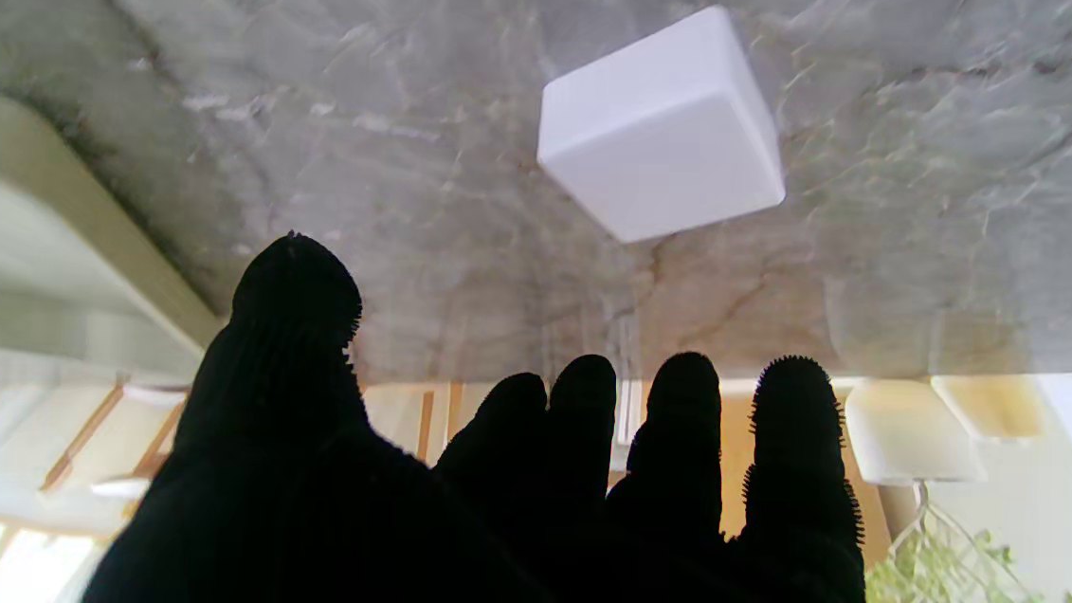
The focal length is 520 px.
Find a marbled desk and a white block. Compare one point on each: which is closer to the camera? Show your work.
Marbled desk: pixel (936, 111), depth ≈ 16.1 cm
White block: pixel (662, 123), depth ≈ 13.6 cm
Comparison: 13.6 < 16.1
Answer: white block
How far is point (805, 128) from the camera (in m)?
0.172
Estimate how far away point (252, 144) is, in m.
0.206
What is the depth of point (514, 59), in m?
0.158
